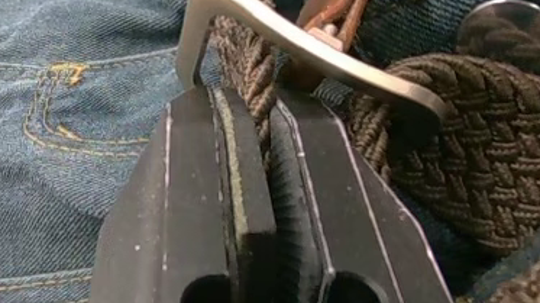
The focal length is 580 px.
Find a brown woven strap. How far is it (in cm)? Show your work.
Pixel: (523, 147)
Edges: (442, 218), (538, 77)
Apparent span = sqrt((538 - 442)^2 + (218 - 77)^2) = 171 px
Actual span: about 2.6 cm
Depth = focal length * actual span / apparent span = 580 * 2.6 / 171 = 8.8 cm
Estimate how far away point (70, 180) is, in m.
0.14
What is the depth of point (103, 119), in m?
0.16
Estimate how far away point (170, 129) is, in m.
0.07
